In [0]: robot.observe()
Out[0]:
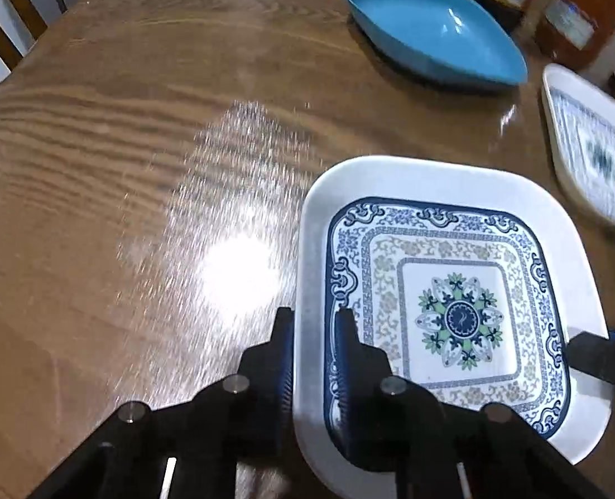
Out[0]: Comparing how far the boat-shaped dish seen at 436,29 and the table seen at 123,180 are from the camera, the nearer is the table.
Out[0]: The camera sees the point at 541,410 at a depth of 121 mm.
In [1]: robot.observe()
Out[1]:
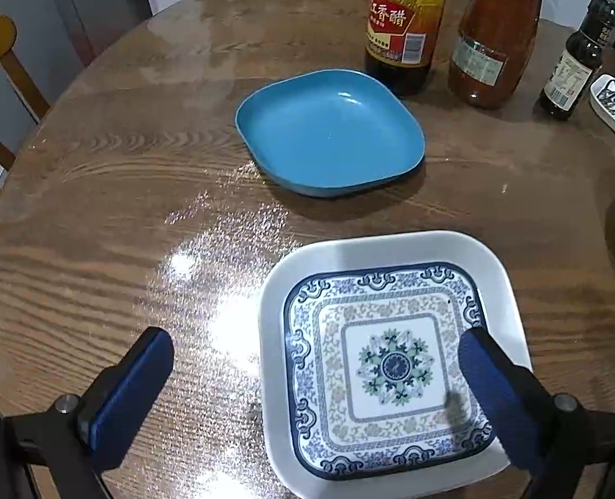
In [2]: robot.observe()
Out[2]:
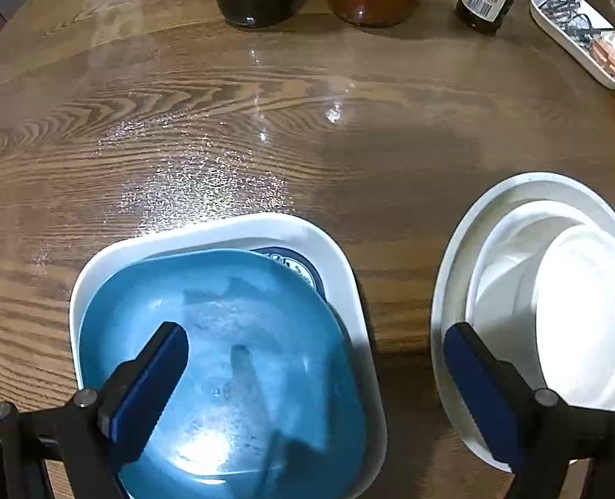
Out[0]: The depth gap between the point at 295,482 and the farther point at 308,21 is 111 mm.
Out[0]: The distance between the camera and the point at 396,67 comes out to 224 mm.
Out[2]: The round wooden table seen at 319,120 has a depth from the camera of 203 mm.
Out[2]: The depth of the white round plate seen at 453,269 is 124 mm.
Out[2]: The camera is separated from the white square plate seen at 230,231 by 158 mm.
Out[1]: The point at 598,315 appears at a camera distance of 191 mm.
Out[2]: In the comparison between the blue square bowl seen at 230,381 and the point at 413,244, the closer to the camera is the blue square bowl seen at 230,381.
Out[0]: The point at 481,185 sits 166 mm from the camera.
